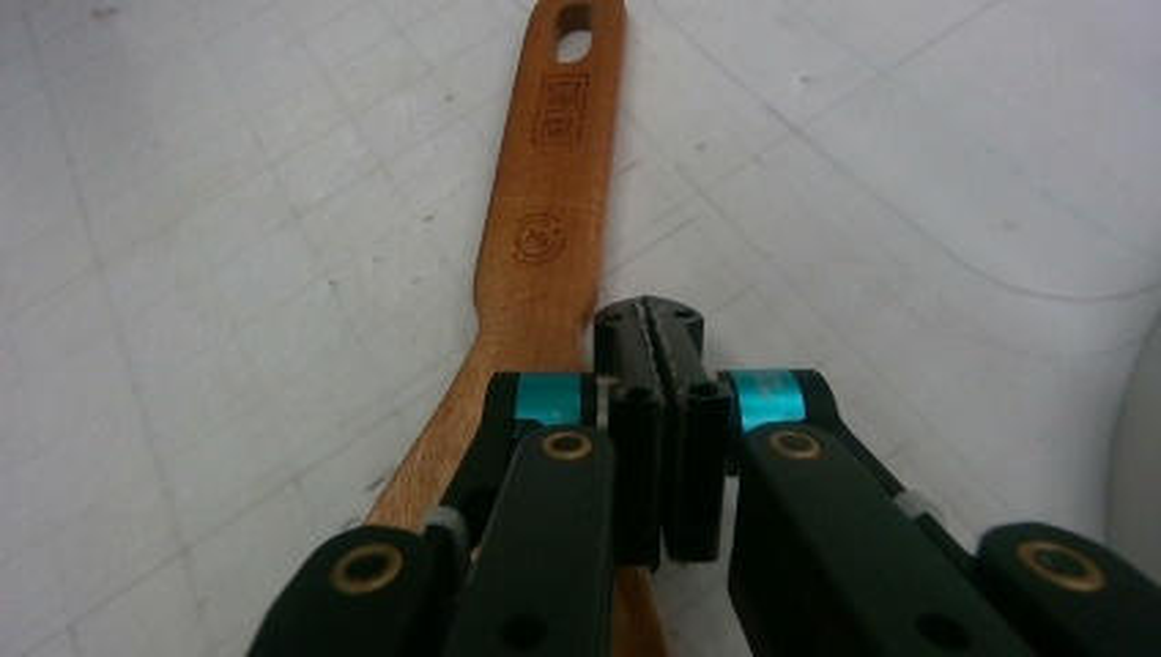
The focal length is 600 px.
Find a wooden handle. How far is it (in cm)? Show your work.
Pixel: (543, 247)
Edges: (479, 256), (599, 295)
Size in pixels = √((599 - 479)² + (295 - 256)²) = 126 px
Real size ≈ 2.4 cm
Distance = focal length · real size / size in pixels = 600 · 2.4 / 126 = 11.4 cm
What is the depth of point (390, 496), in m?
0.095
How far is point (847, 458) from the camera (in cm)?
6.4
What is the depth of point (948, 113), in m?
0.123
